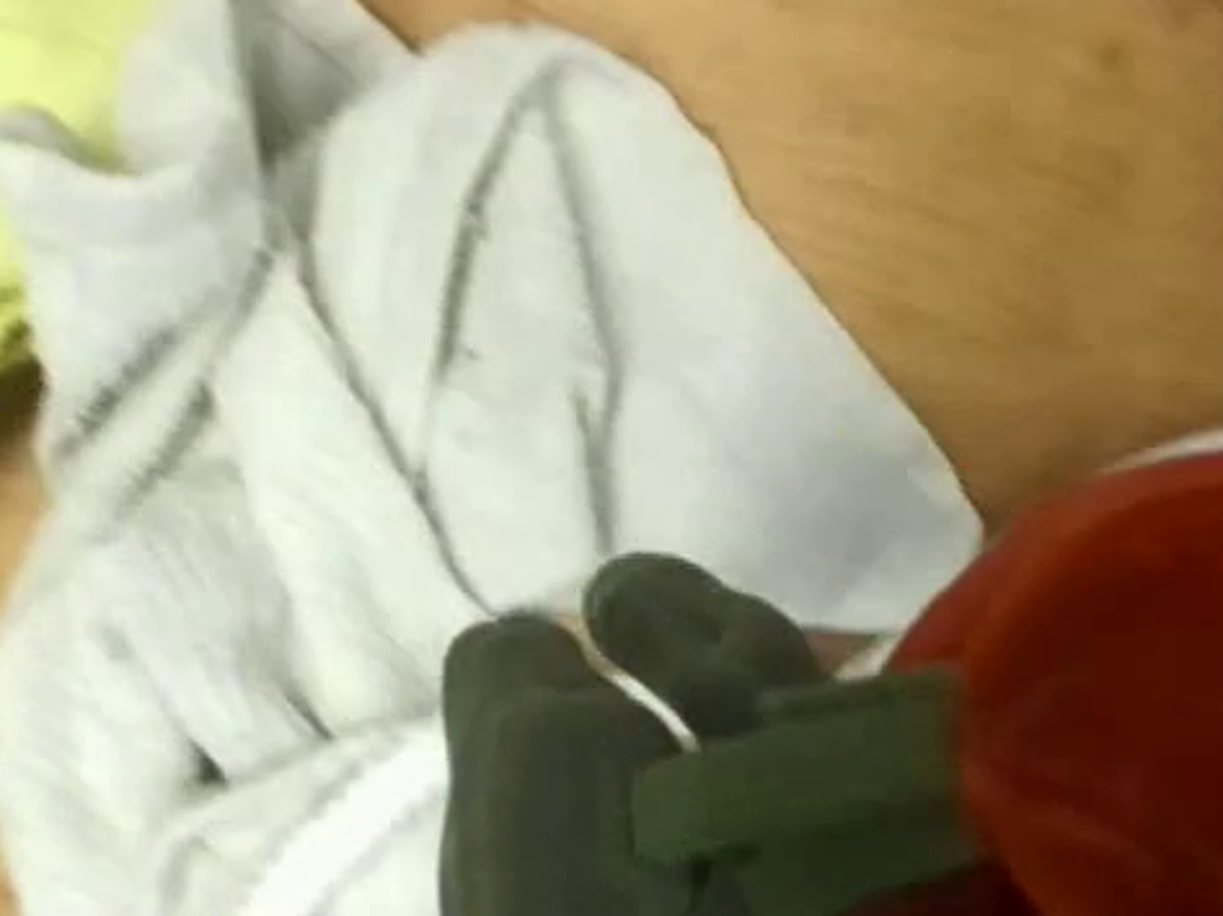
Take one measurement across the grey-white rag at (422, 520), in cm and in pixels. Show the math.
Real span ≈ 20.4 cm
Endpoints: (3, 857), (770, 242)
Apparent span = √((770 - 3)² + (857 - 242)²) = 983 px
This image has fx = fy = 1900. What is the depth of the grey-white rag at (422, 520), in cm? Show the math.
Distance from the camera = focal length × real span / apparent span = 1900 × 20.4 / 983 = 39.4 cm
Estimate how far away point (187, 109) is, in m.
0.355
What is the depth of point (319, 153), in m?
0.370
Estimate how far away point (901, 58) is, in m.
0.392
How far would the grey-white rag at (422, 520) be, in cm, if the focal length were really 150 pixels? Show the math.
Distance from the camera = focal length × real span / apparent span = 150 × 20.4 / 983 = 3.1 cm
